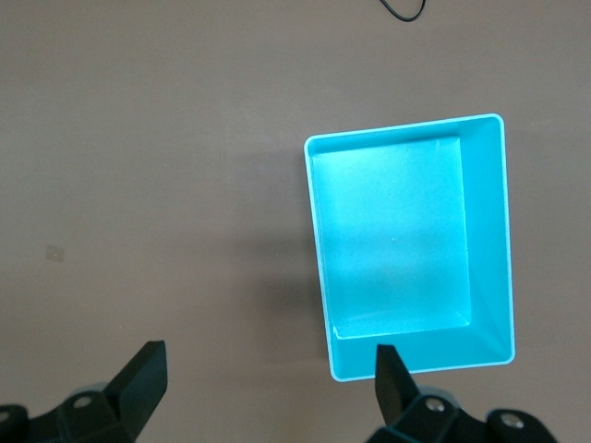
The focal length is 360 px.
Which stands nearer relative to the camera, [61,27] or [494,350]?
[494,350]

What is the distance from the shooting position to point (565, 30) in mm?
507

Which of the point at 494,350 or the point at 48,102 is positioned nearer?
the point at 494,350

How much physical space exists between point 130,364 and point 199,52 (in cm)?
50.2

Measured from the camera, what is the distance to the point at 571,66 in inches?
20.17

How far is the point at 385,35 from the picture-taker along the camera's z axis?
51.3 cm

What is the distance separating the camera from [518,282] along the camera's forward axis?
552 millimetres

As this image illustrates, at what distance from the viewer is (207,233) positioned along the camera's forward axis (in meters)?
0.553

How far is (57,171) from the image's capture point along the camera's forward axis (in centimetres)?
54.6

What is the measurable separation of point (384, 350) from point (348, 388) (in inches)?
19.45

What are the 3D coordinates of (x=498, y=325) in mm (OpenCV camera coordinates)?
(275, 141, 486)

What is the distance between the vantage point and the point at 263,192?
1.784ft

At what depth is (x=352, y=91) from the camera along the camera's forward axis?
523 millimetres

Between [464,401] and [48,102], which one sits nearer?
[48,102]

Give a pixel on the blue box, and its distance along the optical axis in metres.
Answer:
[494, 241], 0.472 metres

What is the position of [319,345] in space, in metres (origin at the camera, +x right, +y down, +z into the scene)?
(0.036, 0.196, 0.571)

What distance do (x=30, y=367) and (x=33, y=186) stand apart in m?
0.300

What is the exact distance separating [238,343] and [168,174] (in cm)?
28.8
